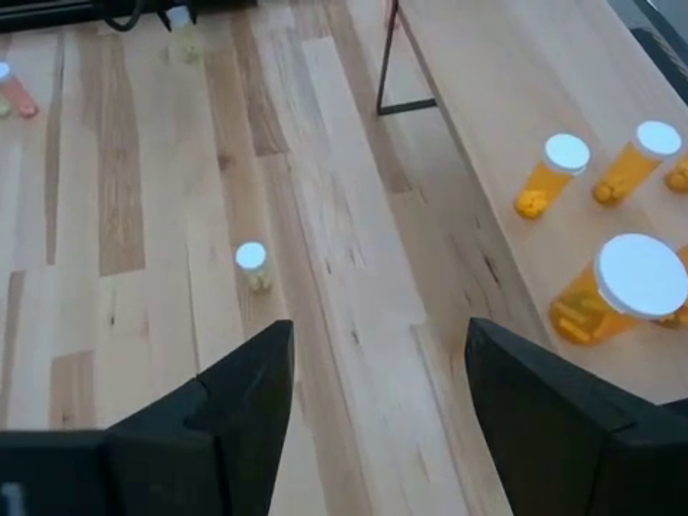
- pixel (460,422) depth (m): 0.406
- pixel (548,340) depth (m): 0.294
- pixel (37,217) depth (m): 0.491
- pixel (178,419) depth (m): 0.060
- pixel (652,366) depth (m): 0.282
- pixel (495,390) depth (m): 0.089
